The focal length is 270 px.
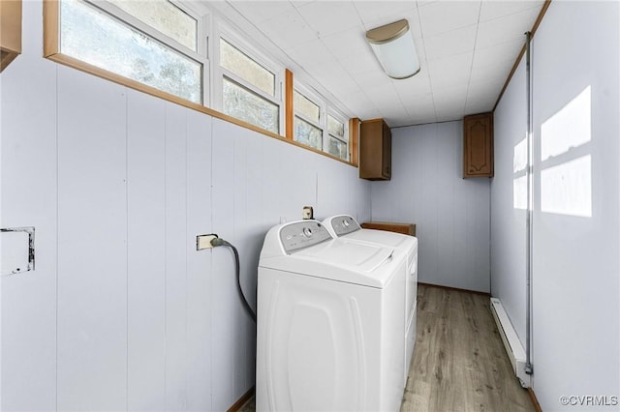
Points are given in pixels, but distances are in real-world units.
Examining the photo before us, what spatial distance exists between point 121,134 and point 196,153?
1.17 ft

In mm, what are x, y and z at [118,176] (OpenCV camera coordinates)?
(-785, -121, 1104)

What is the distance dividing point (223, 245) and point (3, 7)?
1177 millimetres

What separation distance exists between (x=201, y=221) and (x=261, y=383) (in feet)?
3.35

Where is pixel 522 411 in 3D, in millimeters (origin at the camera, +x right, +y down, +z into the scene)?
(1354, 1311, 1715)

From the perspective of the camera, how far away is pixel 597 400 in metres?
1.07

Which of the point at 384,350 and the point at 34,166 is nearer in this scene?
the point at 34,166

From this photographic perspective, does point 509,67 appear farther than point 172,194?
Yes

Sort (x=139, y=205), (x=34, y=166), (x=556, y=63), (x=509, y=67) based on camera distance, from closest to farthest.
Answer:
(x=34, y=166), (x=139, y=205), (x=556, y=63), (x=509, y=67)

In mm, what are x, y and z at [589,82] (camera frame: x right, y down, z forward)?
(1153, -510, 1111)

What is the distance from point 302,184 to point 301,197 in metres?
0.12

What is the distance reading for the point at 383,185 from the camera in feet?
14.4

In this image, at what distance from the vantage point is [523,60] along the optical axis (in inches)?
80.5

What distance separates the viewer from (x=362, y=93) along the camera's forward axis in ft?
9.45

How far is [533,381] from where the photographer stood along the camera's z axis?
1.82 meters

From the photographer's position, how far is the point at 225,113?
66.7 inches

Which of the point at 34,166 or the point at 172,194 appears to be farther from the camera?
the point at 172,194

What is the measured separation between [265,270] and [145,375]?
0.72 meters

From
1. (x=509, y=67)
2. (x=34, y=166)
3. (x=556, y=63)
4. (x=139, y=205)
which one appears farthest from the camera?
(x=509, y=67)

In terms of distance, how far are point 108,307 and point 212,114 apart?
3.45ft

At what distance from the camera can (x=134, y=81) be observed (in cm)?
115

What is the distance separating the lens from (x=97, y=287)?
1.05 m

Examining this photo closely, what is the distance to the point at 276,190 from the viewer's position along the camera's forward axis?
6.75 feet
